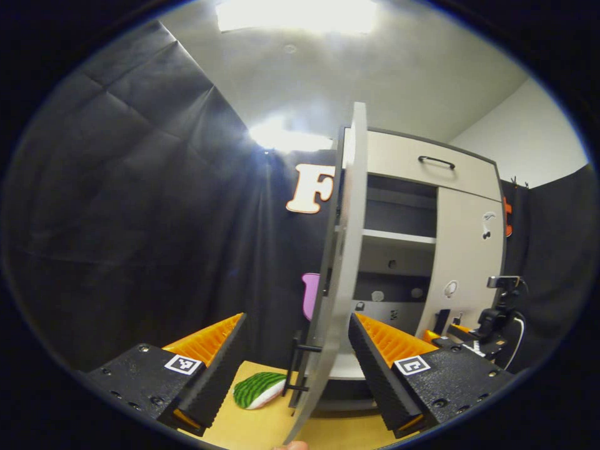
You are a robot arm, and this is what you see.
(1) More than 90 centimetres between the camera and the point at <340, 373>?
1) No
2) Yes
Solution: 1
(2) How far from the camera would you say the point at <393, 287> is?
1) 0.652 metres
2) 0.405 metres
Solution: 1
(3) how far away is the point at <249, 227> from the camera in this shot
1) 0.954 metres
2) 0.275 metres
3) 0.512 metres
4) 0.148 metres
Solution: 1
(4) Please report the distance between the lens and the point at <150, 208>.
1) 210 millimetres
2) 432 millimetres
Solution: 2
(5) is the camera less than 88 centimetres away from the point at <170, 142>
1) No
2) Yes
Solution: 2
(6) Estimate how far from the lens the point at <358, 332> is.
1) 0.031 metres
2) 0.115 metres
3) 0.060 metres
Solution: 2
